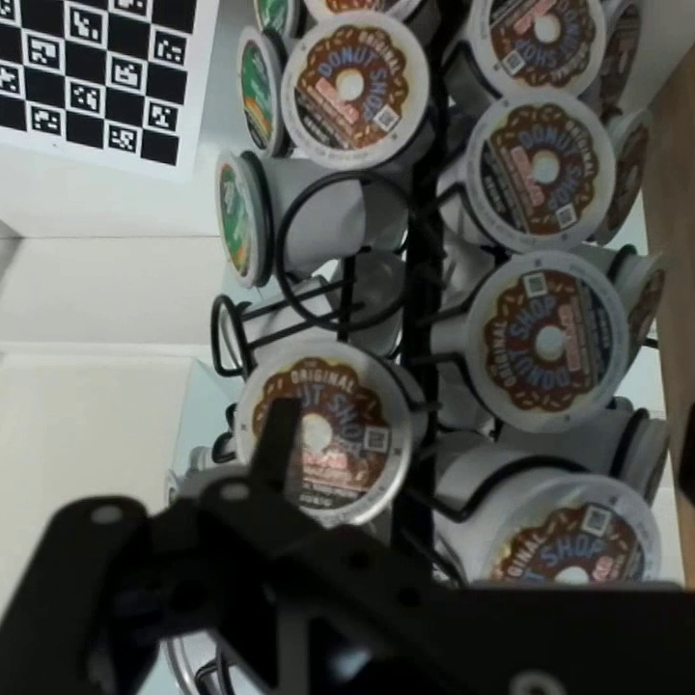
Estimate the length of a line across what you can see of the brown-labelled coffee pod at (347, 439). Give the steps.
Real size ≈ 4.9 cm
Edge pixels: (255, 369), (402, 482)
Size in the image = √((402 − 255)² + (482 − 369)²) = 185 px
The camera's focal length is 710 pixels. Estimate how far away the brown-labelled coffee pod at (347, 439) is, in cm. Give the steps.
Distance from the camera = focal length × real size / size in the image = 710 × 4.9 / 185 = 18.8 cm
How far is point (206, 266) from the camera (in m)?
0.58
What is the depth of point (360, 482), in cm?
18.0
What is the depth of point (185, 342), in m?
0.56
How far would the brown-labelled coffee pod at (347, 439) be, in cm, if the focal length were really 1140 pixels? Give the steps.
Distance from the camera = focal length × real size / size in the image = 1140 × 4.9 / 185 = 30.2 cm
